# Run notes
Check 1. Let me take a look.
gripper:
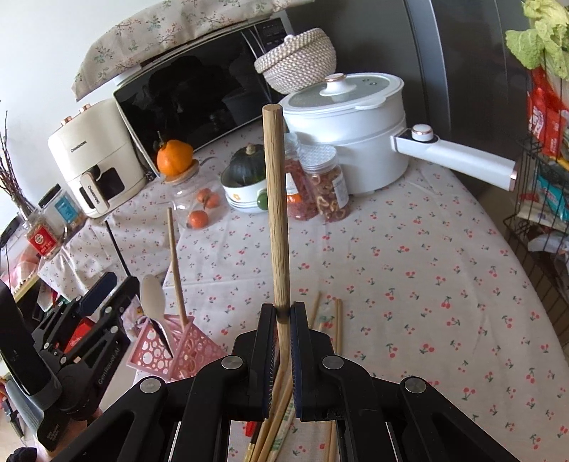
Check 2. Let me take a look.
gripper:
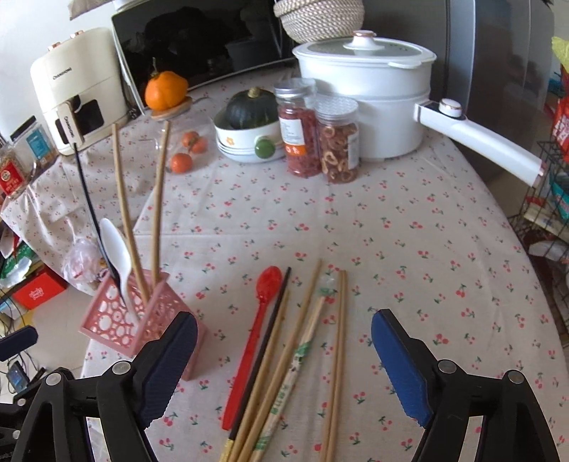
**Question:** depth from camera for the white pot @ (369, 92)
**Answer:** 12.1 in

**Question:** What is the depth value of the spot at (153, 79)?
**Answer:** 14.0 in

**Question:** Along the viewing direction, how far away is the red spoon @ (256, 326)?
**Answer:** 10.3 in

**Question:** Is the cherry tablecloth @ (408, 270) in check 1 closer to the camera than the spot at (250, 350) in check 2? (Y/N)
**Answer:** N

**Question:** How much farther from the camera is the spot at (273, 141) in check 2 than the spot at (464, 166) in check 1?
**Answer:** 3.7 in

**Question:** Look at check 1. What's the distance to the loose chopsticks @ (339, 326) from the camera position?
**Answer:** 12.1 in

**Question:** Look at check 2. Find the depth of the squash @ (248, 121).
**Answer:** 16.1 in

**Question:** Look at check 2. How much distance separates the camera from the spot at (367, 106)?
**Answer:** 12.7 in

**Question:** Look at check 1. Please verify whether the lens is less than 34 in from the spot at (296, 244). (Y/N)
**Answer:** Y

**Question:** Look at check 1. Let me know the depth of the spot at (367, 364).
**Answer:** 10.4 in

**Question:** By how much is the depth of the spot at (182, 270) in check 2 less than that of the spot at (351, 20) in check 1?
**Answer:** 7.3 in

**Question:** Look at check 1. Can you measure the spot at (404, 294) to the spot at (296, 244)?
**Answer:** 7.8 in

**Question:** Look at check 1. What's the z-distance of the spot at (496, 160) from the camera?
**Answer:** 10.4 in

